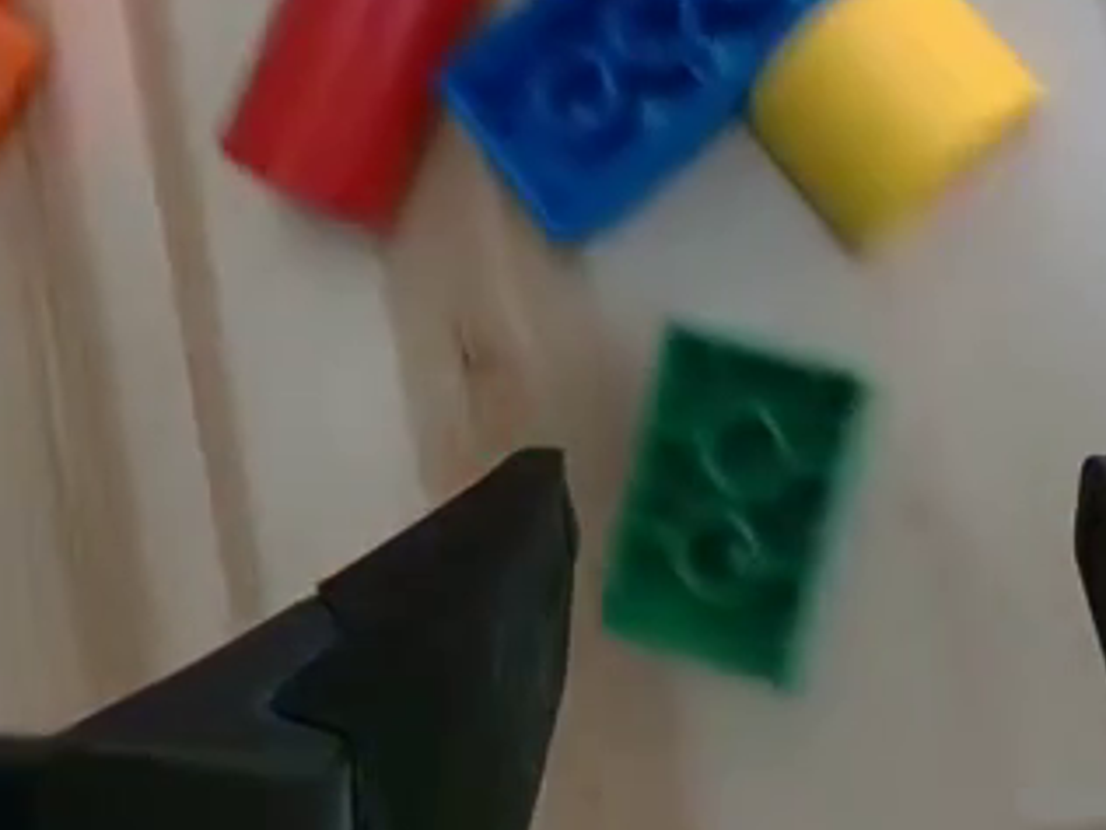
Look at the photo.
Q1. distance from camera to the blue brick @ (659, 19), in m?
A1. about 0.171 m

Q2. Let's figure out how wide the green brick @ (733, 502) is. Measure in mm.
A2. about 30 mm

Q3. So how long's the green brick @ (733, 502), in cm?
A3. about 4.7 cm

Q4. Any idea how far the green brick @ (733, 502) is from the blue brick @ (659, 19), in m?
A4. about 0.073 m

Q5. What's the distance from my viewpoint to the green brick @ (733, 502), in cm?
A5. about 16.7 cm

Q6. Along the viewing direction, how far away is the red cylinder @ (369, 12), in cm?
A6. about 17.5 cm

